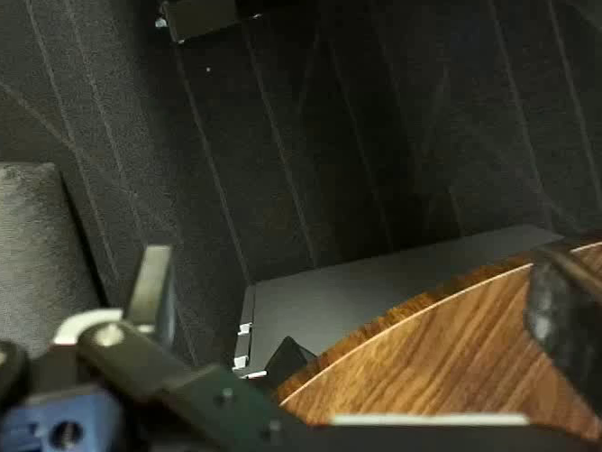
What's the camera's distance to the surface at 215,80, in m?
About 1.330 metres
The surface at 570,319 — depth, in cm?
About 14.9 centimetres
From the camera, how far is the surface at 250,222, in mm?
About 1383 millimetres
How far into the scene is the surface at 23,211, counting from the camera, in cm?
About 106.1 centimetres
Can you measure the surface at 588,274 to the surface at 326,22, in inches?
About 49.1 inches
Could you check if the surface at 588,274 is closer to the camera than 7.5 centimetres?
Nope
